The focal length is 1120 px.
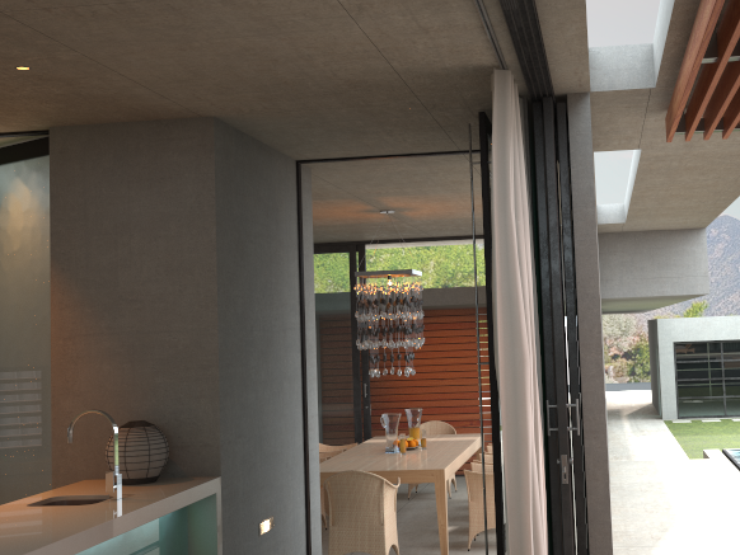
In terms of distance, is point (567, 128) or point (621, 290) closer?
point (567, 128)

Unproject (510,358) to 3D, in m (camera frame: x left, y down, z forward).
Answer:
(-0.68, 0.39, 5.38)

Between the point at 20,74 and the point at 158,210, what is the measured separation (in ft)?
4.47

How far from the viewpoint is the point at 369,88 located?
19.3ft

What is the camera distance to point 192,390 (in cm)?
650

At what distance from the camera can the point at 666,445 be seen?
933 inches

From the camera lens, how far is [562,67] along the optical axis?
5519 millimetres

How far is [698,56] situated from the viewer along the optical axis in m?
4.54

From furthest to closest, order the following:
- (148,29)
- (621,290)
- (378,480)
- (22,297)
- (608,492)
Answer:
(621,290)
(378,480)
(22,297)
(608,492)
(148,29)

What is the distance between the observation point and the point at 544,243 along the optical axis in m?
6.08

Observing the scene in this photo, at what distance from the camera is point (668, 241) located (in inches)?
605

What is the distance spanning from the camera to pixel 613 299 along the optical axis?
1616cm

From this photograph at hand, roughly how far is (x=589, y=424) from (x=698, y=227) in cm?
992

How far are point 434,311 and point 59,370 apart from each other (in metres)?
12.7

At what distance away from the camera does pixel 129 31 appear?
4.71 m

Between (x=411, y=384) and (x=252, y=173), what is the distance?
40.1 ft

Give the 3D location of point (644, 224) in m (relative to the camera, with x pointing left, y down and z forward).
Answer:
(-3.57, -0.69, 14.39)

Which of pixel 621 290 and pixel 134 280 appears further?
pixel 621 290

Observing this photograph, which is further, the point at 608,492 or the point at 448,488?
the point at 448,488

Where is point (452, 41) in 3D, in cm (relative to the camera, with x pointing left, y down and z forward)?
(-37, -106, 497)

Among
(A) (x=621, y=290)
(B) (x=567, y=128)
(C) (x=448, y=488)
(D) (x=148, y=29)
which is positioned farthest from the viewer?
(A) (x=621, y=290)

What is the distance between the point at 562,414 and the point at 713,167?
416 centimetres

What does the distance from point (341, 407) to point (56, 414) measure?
9058mm
